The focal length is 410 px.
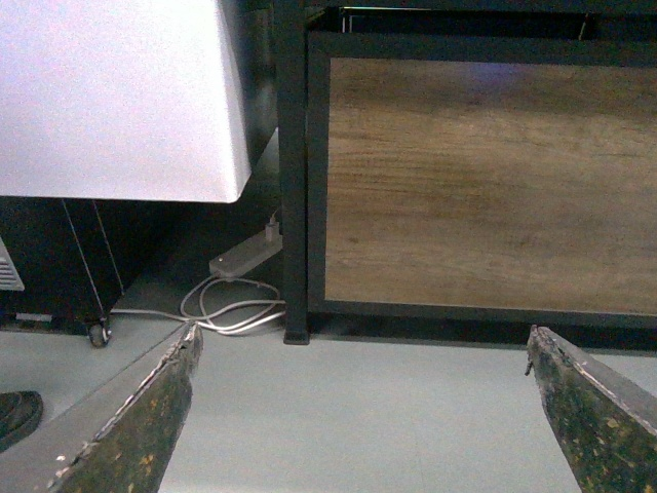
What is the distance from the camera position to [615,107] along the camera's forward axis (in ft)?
1.76

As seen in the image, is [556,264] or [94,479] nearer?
[94,479]

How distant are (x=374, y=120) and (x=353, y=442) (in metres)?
0.49

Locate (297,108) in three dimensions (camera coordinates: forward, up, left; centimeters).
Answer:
(55.9, 19.5, 4.2)

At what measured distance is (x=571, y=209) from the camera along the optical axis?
24.39 inches

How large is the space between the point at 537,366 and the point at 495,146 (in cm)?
54.1

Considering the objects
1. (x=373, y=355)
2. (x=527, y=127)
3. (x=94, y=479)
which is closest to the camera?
(x=94, y=479)

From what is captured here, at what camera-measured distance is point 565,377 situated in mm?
85

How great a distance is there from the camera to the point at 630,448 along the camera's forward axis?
7.0cm

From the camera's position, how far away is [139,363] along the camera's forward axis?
0.08m

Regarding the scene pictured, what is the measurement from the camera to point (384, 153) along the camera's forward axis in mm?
586

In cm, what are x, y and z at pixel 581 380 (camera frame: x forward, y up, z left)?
(8.0, -2.6, -5.0)

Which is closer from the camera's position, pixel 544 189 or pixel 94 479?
pixel 94 479

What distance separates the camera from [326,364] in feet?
2.55

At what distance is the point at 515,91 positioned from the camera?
533mm

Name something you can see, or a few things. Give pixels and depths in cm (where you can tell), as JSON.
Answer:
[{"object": "wood panel", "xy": [482, 175], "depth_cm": 59.6}, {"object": "white cabinet", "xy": [114, 92]}, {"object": "dark shoe", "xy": [15, 412]}]

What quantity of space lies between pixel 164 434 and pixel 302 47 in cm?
52.9

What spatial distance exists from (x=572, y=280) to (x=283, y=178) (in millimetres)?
512
